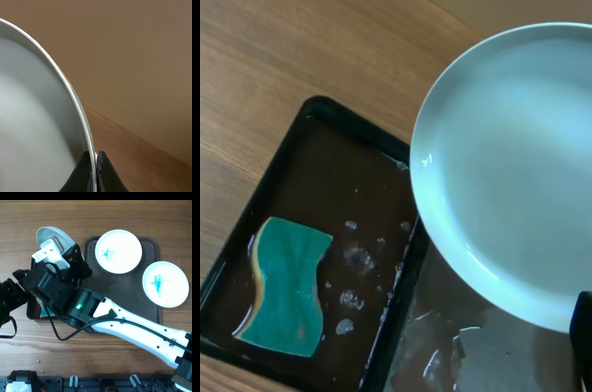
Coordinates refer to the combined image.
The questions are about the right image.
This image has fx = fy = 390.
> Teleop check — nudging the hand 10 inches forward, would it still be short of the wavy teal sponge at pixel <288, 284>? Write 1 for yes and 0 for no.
0
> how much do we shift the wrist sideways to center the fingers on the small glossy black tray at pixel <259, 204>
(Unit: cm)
11.9 left
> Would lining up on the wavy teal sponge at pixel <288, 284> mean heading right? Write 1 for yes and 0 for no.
0
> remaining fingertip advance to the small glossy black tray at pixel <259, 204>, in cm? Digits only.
26.8
